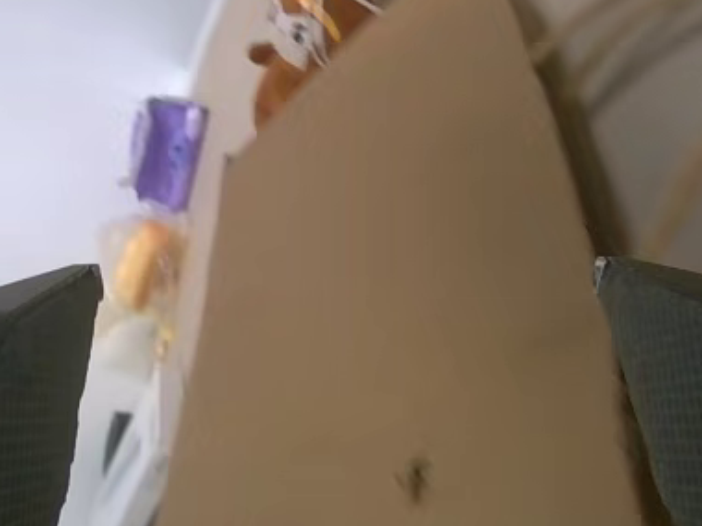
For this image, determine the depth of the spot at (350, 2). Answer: About 0.327 metres.
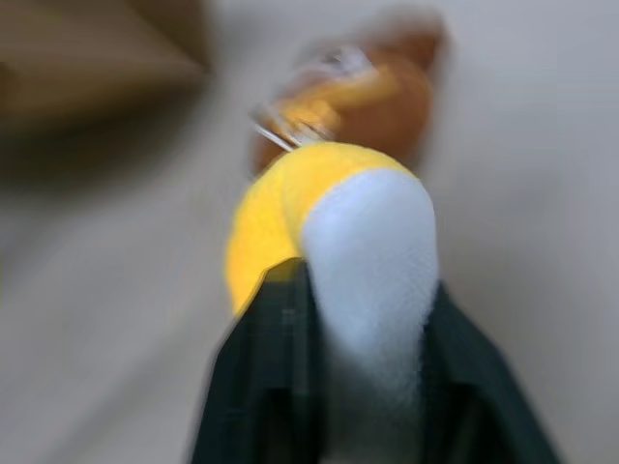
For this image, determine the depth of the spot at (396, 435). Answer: About 0.062 metres.
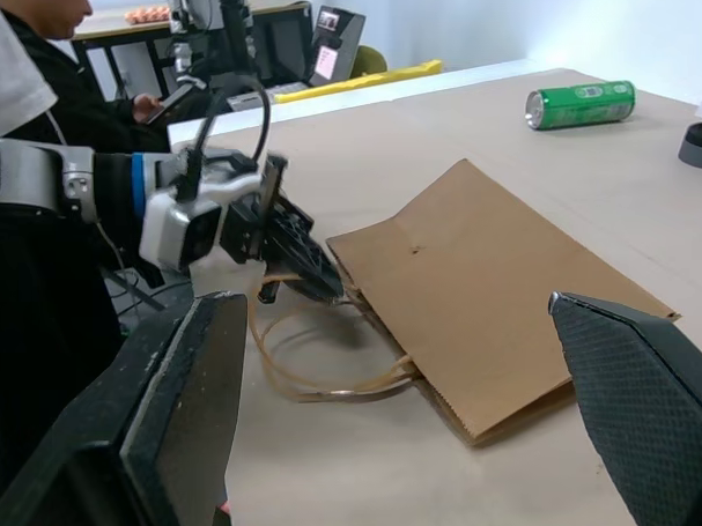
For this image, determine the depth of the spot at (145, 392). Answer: About 0.060 metres.
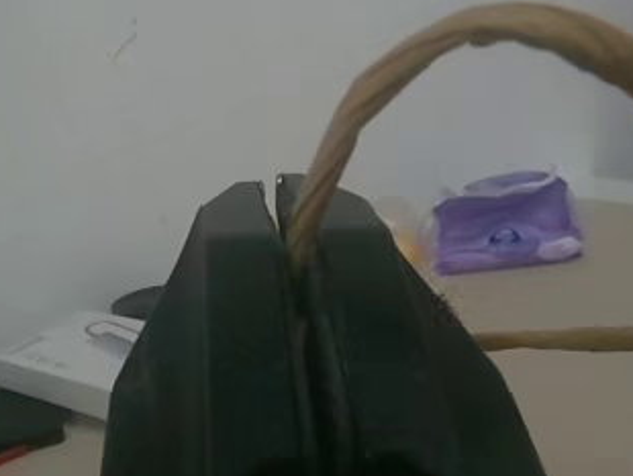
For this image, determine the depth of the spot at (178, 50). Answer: About 0.676 metres.
